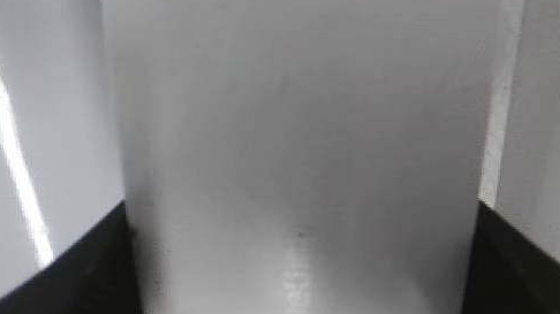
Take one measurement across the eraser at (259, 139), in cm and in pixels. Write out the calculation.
Real span ≈ 6.1 cm
Endpoints: (121, 139), (483, 139)
Span in pixels = 483 - 121 = 362 px
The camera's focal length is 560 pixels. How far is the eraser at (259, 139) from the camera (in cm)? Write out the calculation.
Distance from the camera = focal length × real span / span in pixels = 560 × 6.1 / 362 = 9.4 cm
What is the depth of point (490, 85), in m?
0.091
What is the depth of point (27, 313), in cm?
7.6
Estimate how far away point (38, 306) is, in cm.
7.8
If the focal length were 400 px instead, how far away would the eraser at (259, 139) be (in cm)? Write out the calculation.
Distance from the camera = focal length × real span / span in pixels = 400 × 6.1 / 362 = 6.7 cm
